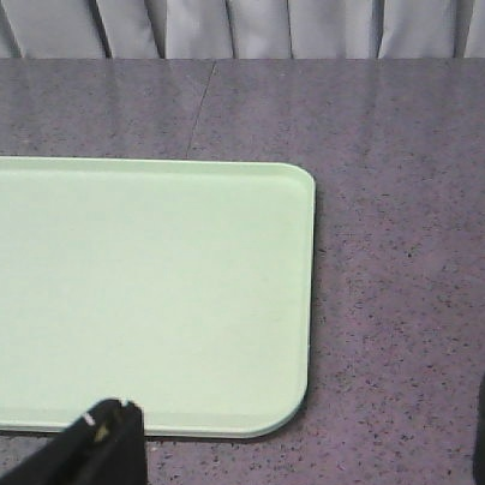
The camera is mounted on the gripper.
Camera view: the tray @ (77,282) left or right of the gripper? Easy: left.
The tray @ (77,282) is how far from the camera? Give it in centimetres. Depth: 40.5 centimetres.
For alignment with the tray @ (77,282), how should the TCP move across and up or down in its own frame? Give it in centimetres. It's 15.3 centimetres to the left and 7.7 centimetres down in the gripper's frame.
